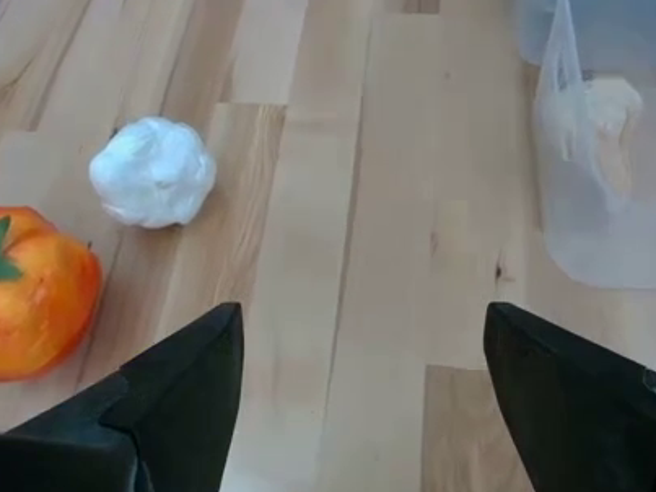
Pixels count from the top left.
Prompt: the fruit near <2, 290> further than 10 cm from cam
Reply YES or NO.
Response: YES

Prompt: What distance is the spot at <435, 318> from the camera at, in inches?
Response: Approx. 10.0 in

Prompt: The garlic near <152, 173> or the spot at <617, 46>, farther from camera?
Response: The spot at <617, 46>

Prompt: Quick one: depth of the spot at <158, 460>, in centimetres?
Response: Approx. 6.5 cm

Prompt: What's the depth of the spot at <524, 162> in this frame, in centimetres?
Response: Approx. 28.8 cm

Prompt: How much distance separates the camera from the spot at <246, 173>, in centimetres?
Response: Approx. 29.7 cm

